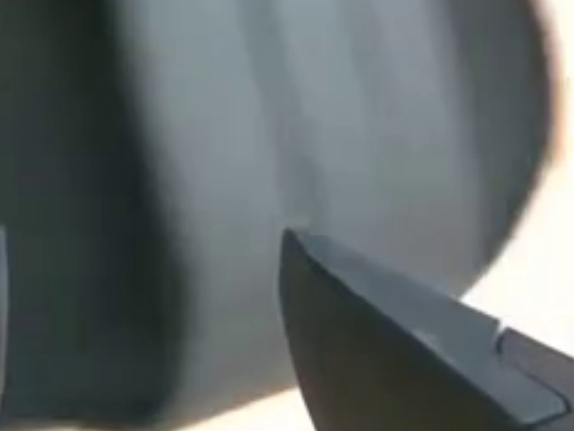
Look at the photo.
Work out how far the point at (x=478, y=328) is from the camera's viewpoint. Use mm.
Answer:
84mm
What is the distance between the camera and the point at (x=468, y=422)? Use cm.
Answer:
7.3cm
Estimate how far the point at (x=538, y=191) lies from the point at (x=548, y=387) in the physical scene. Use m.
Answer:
0.196m
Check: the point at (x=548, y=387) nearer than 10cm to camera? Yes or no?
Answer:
yes
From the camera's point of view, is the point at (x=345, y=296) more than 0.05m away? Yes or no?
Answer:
yes
